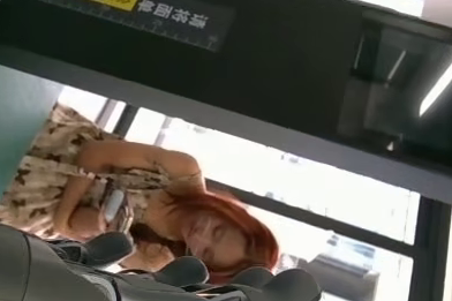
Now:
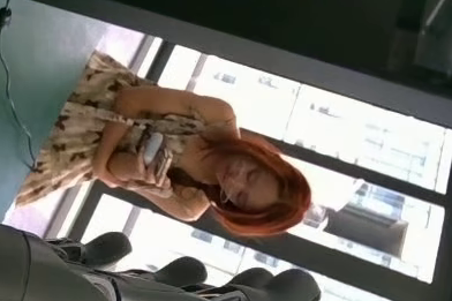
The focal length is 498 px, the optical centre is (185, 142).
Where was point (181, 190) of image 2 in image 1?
[146, 247]
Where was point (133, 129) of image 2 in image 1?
[96, 183]
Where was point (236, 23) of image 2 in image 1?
[186, 84]
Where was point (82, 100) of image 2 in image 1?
[43, 154]
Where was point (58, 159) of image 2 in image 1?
[17, 215]
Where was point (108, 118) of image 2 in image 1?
[71, 172]
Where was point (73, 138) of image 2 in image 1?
[33, 193]
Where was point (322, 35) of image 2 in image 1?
[273, 97]
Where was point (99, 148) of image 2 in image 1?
[61, 202]
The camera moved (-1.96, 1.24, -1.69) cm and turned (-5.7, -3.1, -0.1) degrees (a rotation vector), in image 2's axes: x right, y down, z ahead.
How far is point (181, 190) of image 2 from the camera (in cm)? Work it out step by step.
Same point in image 1: (146, 247)
Lens distortion: small
Corrected for the turn = (146, 247) rotated by (5.7, 3.1, 0.1) degrees = (173, 196)
Disparity in x = 173 − 181 = -8 px, too small to triangulate
Depth ≈ 123.4 cm
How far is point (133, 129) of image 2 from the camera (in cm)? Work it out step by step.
Same point in image 1: (96, 183)
Lens distortion: small
Corrected for the turn = (96, 183) rotated by (5.7, 3.1, 0.1) degrees = (124, 133)
Disparity in x = 124 − 133 = -9 px, too small to triangulate
Depth ≈ 120.8 cm
